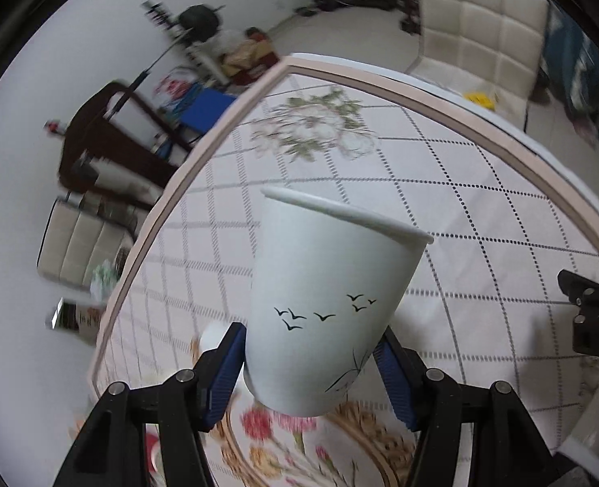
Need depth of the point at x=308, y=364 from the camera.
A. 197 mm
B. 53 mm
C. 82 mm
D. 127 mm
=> C.
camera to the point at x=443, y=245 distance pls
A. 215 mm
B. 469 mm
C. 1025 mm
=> A.
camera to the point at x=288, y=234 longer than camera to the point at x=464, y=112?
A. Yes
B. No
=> B.
